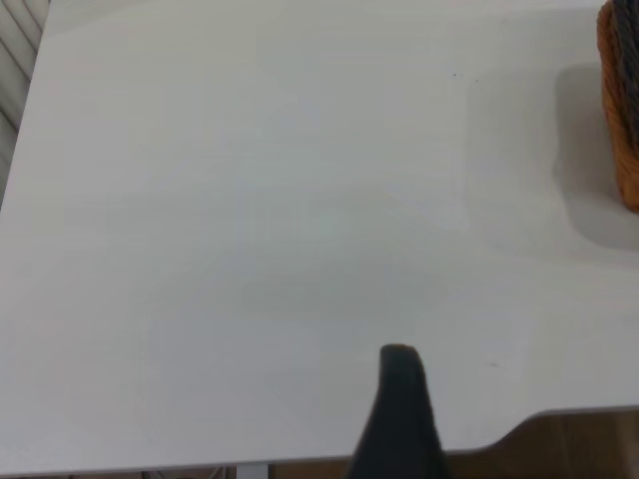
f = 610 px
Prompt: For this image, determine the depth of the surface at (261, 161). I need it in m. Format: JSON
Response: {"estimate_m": 0.576}

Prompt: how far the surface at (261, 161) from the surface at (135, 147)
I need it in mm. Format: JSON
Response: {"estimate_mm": 123}

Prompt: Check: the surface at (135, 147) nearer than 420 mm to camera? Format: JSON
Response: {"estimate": false}

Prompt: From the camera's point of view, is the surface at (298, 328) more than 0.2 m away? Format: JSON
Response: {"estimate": true}

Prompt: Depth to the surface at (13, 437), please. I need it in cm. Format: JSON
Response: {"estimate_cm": 47.2}

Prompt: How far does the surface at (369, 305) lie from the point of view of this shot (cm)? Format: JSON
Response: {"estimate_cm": 50.6}

